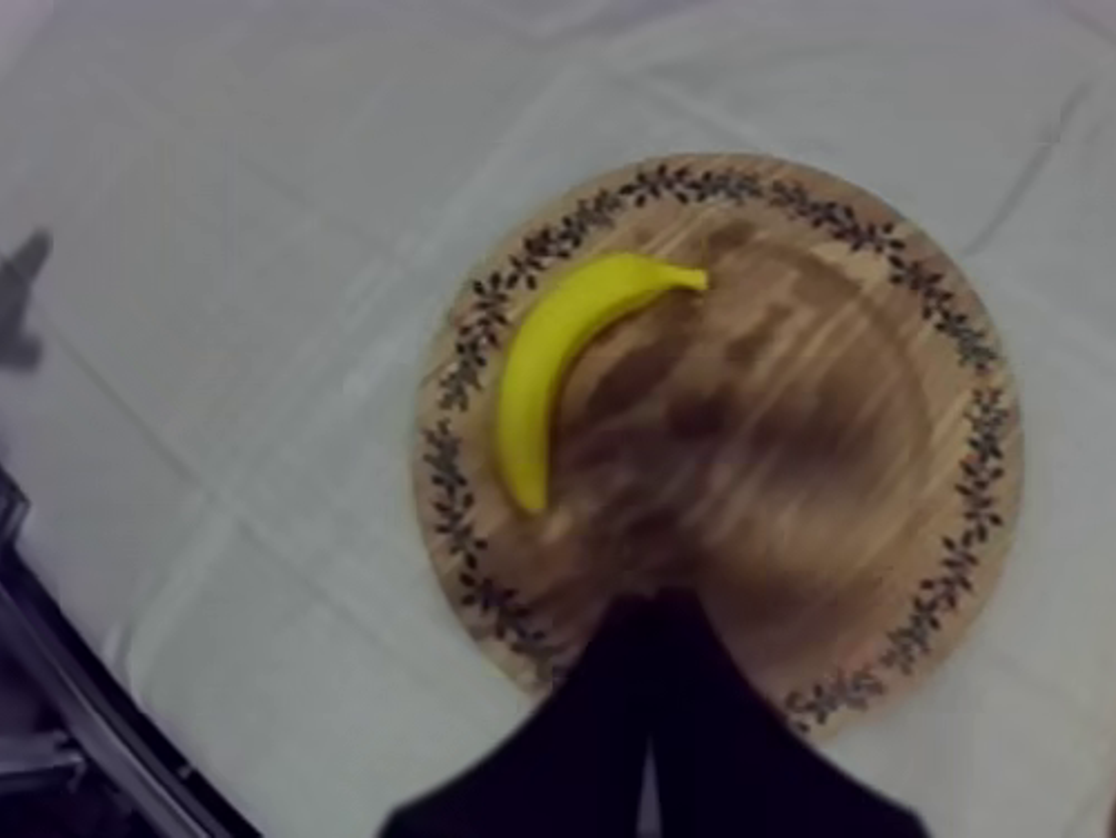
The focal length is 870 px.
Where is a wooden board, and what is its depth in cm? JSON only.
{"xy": [787, 473], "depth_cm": 42.9}
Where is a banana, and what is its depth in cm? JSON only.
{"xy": [615, 284], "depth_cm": 42.5}
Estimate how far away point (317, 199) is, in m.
0.482
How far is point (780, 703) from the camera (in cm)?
39.6
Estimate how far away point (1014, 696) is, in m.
0.401
